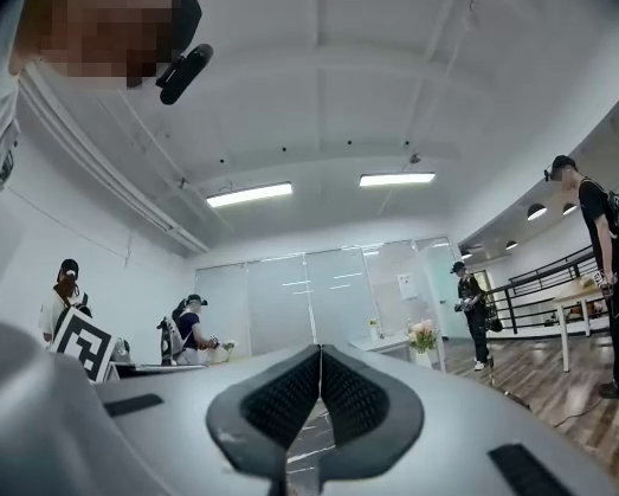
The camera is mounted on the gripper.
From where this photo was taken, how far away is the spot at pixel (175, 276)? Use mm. 2979 mm
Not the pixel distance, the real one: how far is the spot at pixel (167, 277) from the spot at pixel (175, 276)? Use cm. 22.8 cm
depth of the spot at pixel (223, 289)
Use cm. 311.9 cm
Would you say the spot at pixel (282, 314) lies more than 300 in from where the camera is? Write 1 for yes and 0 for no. 0
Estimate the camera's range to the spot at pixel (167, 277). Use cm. 275.1 cm
